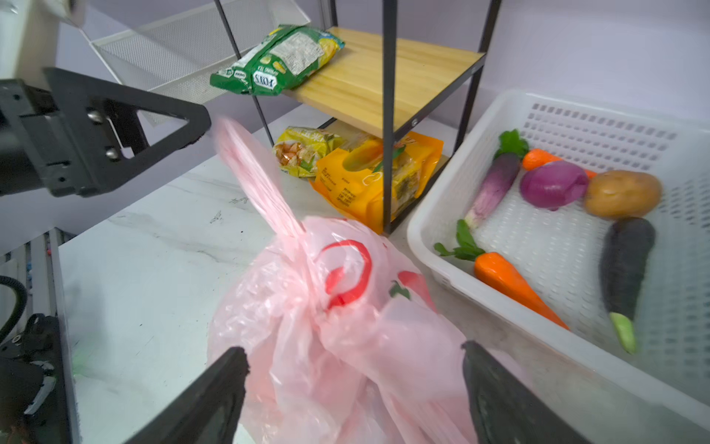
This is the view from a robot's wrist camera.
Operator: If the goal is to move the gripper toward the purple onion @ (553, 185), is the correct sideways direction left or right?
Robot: right
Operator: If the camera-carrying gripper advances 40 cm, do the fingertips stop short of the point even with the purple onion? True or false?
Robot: false
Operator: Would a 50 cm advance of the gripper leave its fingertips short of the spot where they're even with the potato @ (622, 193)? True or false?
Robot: false
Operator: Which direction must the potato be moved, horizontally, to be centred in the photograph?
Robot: left
